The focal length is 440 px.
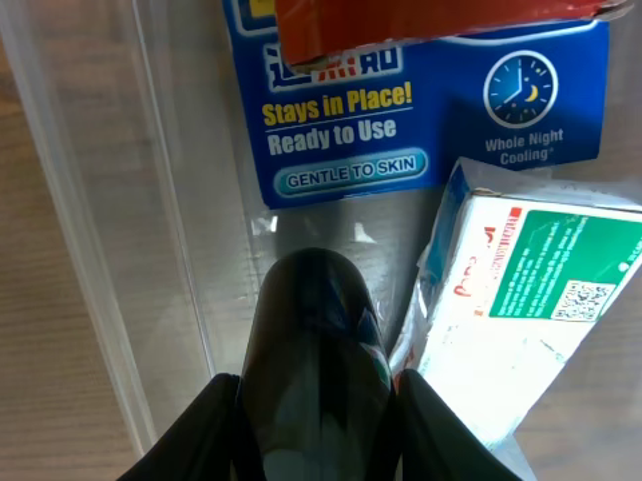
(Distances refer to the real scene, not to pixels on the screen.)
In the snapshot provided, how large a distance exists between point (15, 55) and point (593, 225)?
18.5 cm

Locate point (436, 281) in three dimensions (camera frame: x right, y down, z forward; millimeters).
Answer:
(32, 11, 122)

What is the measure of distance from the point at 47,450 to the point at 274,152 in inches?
7.53

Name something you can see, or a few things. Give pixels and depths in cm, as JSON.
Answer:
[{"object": "blue box", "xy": [436, 120], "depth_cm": 12.1}]

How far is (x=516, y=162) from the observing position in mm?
126

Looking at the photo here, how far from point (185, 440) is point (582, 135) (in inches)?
4.97

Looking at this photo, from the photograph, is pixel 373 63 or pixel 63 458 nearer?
pixel 373 63

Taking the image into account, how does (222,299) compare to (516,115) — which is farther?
(222,299)

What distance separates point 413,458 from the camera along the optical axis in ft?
0.238

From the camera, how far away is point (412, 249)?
170 millimetres

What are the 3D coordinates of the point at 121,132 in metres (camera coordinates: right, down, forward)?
(-0.072, -0.039, 0.153)

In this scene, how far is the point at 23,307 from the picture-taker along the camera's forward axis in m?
0.176

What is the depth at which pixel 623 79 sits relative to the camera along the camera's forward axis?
152 millimetres

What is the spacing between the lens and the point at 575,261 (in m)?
0.115

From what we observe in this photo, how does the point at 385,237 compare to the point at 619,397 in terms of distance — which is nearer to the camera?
the point at 385,237

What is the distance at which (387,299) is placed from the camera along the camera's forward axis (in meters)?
0.176

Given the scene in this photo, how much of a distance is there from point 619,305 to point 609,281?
8.0 cm

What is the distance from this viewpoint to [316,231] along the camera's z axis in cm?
16.6
